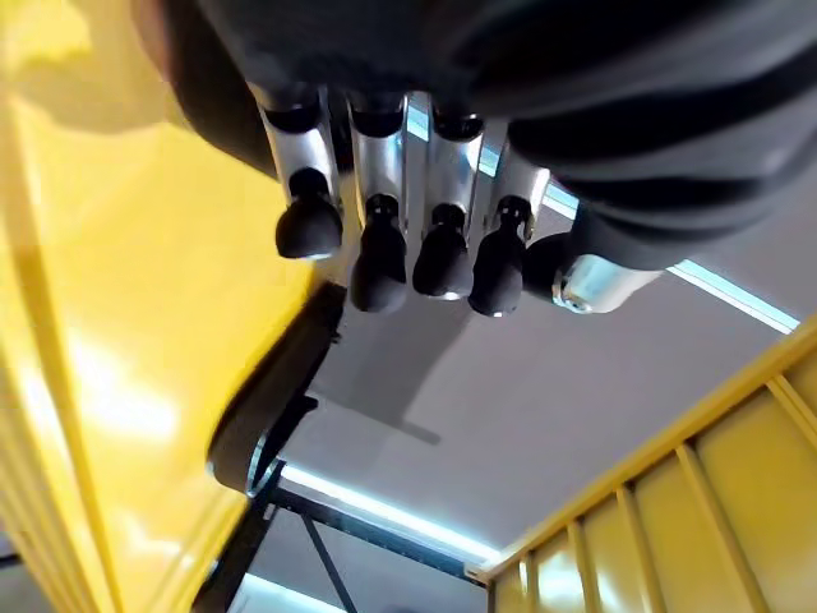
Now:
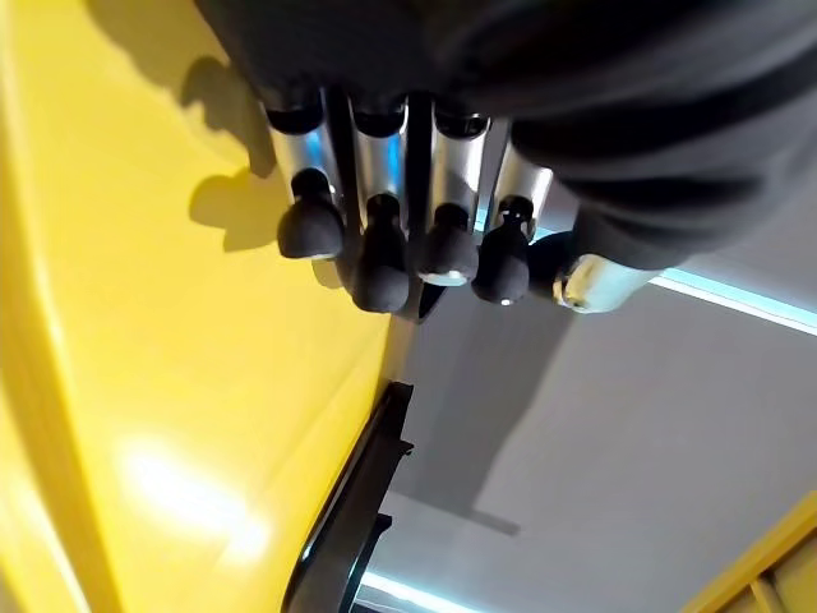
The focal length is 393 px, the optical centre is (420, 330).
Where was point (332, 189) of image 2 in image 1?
on the gripper
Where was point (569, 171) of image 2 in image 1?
on the gripper
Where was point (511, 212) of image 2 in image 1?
on the gripper
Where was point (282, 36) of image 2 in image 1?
on the gripper
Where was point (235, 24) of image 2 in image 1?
on the gripper
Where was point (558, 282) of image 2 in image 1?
on the gripper
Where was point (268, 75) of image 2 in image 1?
on the gripper
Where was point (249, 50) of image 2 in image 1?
on the gripper
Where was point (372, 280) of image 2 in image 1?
on the gripper
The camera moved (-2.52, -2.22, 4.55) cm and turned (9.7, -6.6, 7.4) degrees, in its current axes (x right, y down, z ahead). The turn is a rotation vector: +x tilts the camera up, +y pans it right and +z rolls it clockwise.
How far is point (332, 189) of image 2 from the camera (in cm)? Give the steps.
Match in image 1: it moves with the camera, so can't triangulate
Estimated depth ≈ 10.5 cm
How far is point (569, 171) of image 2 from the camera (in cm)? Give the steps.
Match in image 1: it moves with the camera, so can't triangulate
Estimated depth ≈ 6.3 cm
